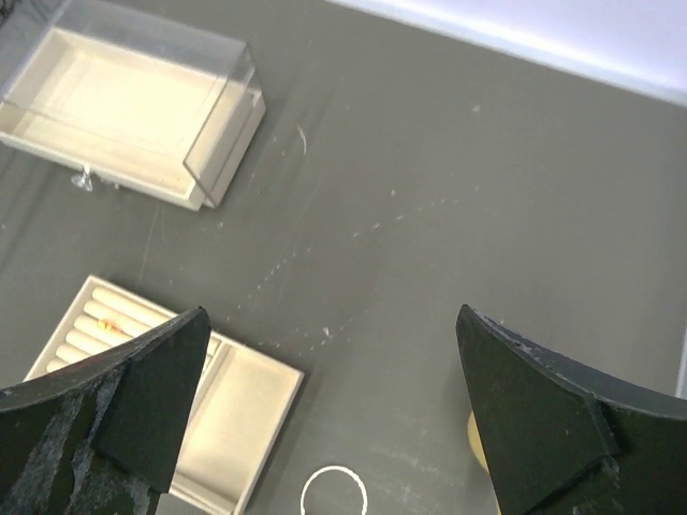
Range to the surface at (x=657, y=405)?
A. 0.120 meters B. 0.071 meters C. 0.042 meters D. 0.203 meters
B
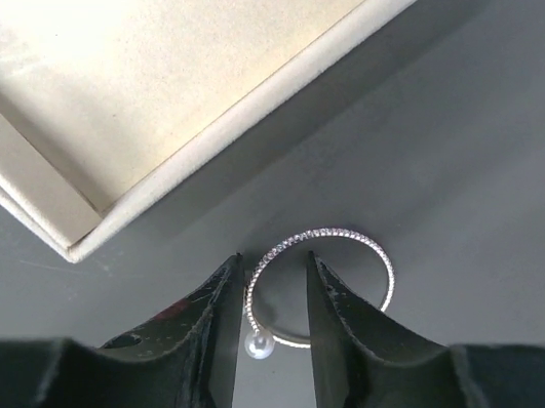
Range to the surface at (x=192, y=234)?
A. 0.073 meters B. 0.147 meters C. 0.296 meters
B
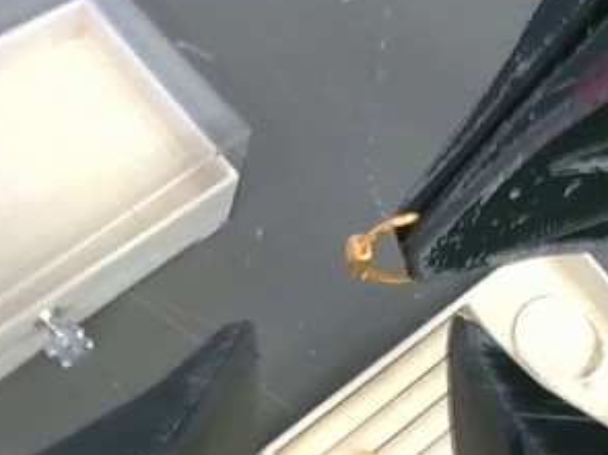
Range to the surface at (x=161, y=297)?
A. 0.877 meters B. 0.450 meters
B
